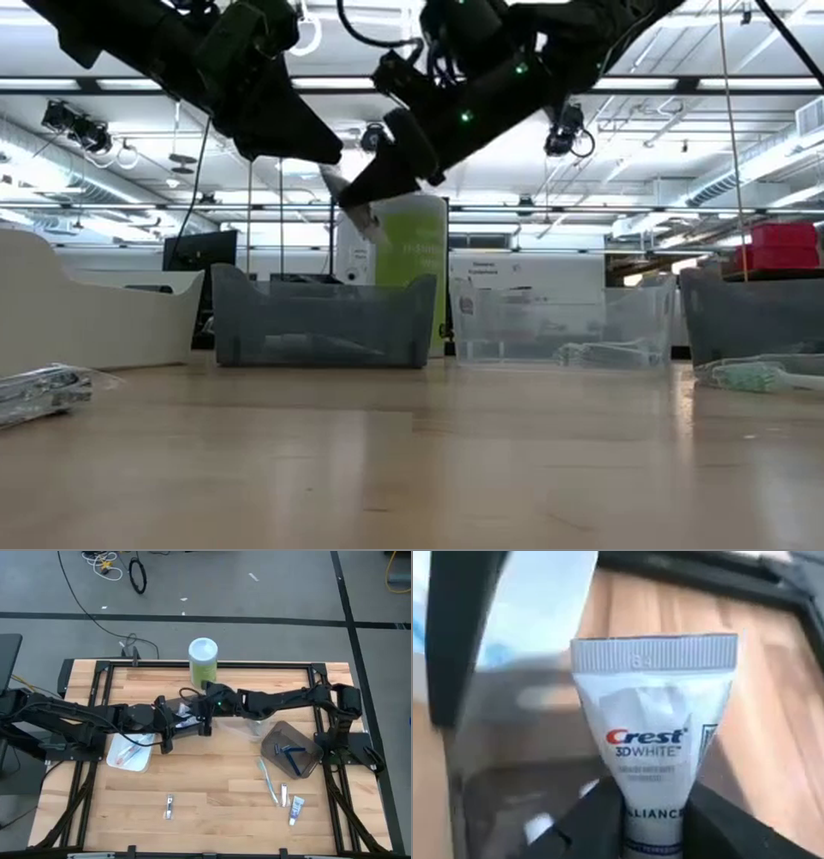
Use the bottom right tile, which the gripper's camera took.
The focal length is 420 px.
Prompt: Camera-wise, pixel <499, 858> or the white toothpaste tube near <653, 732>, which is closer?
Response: Of pixel <499, 858> and the white toothpaste tube near <653, 732>, the one in front from the camera's view is the white toothpaste tube near <653, 732>.

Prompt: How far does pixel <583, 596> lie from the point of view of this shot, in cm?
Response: The camera is separated from pixel <583, 596> by 31.3 centimetres.

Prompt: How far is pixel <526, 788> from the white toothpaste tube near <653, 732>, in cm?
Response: As the crow flies, pixel <526, 788> to the white toothpaste tube near <653, 732> is 18.5 centimetres.

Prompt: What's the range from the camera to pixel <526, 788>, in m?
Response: The range from the camera to pixel <526, 788> is 0.261 metres.

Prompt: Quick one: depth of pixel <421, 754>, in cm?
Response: The camera sees pixel <421, 754> at a depth of 25.8 centimetres.

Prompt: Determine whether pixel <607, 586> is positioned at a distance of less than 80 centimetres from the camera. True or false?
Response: True.

